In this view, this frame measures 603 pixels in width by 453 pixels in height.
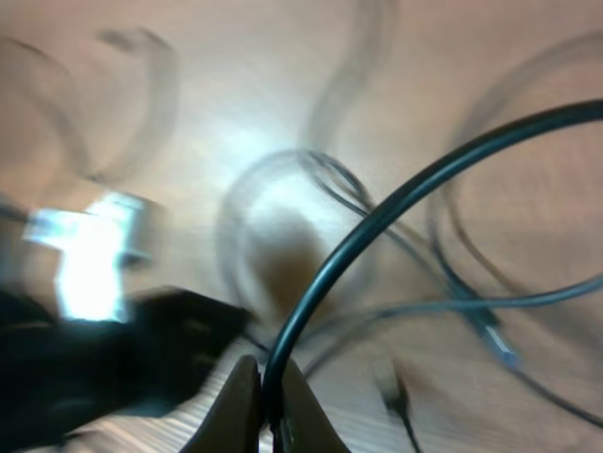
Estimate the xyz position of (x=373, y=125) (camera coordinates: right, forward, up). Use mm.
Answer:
(50, 292, 71)

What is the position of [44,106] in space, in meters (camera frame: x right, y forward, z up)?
(-0.374, 0.559, 0.175)

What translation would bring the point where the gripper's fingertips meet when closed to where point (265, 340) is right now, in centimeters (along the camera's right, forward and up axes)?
(-2.1, 23.0, -5.6)

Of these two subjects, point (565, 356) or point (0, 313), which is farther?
point (565, 356)

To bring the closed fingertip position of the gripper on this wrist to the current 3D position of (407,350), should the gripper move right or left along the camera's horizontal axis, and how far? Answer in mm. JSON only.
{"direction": "right", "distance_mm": 75}

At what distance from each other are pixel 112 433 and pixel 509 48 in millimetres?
489

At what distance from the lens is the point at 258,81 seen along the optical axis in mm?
352

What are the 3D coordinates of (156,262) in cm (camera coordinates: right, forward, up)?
(-14.7, 40.1, -3.6)

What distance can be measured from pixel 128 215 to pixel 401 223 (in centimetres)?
18.0

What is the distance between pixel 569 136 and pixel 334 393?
21.4 cm

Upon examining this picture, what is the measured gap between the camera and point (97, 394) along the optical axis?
0.632 feet

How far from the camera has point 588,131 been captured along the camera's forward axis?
0.23 m

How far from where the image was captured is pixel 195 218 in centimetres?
37.7

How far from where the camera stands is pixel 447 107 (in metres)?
0.27

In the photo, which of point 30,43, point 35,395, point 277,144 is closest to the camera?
point 35,395

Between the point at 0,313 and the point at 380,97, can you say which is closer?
the point at 0,313

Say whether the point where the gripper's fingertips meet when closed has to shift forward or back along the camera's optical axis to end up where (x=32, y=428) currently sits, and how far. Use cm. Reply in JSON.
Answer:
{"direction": "forward", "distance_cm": 7.8}

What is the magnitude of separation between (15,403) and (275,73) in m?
0.29

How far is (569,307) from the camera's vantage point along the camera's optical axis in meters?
0.23

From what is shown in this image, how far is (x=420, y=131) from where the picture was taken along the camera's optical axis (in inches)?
10.81

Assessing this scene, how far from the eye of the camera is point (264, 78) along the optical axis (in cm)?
34.8

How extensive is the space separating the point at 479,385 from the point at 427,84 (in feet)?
0.62

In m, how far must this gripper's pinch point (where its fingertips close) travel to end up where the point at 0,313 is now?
0.12

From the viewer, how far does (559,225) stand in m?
0.23

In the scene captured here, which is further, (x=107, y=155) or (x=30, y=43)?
(x=30, y=43)

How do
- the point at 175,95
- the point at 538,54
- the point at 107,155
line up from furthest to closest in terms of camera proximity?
the point at 107,155, the point at 175,95, the point at 538,54

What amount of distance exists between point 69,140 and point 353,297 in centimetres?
44.2
